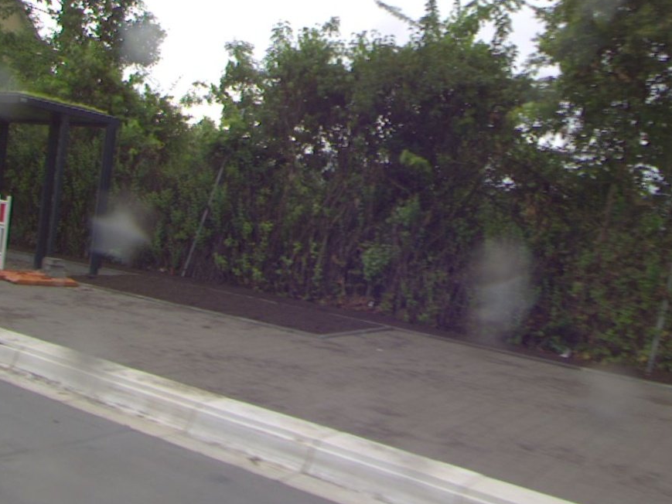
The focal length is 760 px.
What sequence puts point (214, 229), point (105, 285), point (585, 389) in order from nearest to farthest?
point (585, 389) < point (105, 285) < point (214, 229)

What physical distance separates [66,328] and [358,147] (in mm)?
5677

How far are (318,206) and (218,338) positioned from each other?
4.34m

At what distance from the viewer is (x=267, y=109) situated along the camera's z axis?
13.3m

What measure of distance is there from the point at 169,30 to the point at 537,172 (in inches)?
401

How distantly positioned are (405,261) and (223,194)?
11.4 feet

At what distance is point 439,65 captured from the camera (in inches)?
433

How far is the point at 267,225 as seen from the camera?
12.6m

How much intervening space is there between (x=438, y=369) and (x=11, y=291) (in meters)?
5.36

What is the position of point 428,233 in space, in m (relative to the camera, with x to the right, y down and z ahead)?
(1.44, -0.28, 11.82)

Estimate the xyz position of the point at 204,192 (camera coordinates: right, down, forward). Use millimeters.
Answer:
(-2307, -1010, 13485)

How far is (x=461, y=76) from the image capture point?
10.9m

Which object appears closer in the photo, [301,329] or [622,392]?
[622,392]

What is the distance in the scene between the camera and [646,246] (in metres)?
9.41

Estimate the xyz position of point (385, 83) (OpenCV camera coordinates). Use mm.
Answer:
(738, -2411, 11232)

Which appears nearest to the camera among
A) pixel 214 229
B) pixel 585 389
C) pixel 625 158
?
pixel 585 389

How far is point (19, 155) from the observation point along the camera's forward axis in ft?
50.0

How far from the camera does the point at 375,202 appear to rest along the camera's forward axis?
12.2m

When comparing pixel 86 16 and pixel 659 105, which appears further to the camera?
pixel 86 16

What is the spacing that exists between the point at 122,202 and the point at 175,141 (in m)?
2.43

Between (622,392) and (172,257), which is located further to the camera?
(172,257)

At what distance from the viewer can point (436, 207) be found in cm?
1180

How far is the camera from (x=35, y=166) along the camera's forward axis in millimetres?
14958
